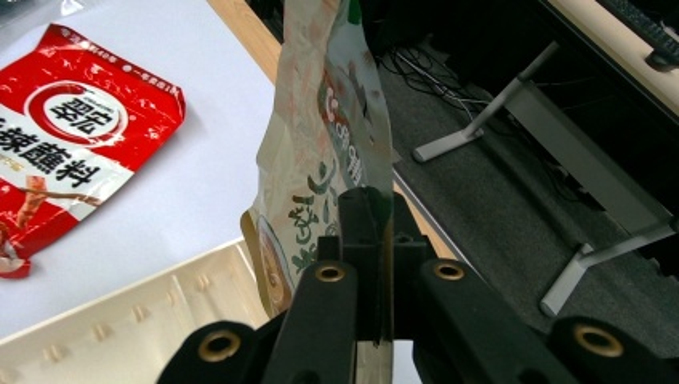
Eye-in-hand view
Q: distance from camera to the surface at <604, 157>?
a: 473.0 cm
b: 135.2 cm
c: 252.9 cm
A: b: 135.2 cm
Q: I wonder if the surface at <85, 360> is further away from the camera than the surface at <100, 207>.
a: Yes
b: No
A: b: No
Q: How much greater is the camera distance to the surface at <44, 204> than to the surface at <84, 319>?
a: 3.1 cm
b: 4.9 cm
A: b: 4.9 cm
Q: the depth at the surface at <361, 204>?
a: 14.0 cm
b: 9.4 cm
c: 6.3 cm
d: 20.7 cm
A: b: 9.4 cm
